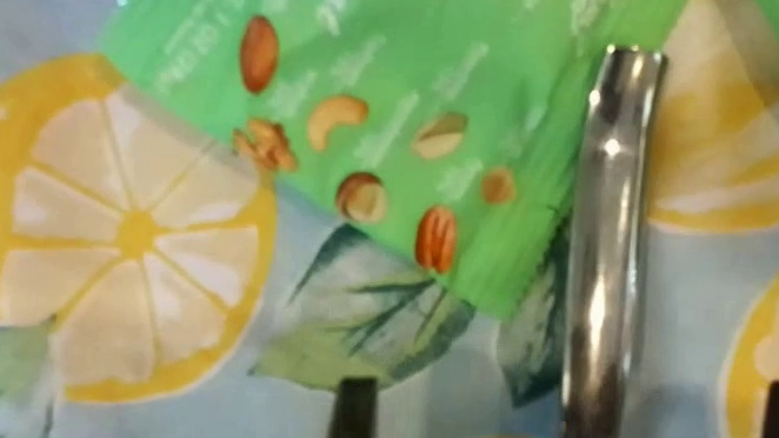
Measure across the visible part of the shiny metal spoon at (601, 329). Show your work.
Real size: about 1.5 cm
Endpoints: (568, 326), (637, 333)
Size in the image = sqrt((637 - 568)^2 + (333 - 326)^2) = 69 px
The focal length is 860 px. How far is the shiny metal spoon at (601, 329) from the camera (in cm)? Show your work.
Depth = focal length * real size / size in the image = 860 * 1.5 / 69 = 18.7 cm
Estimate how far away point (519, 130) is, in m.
0.182
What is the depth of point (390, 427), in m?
0.197
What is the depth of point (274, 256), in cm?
19.5
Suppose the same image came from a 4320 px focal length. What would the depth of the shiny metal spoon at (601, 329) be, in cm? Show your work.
Depth = focal length * real size / size in the image = 4320 * 1.5 / 69 = 93.9 cm
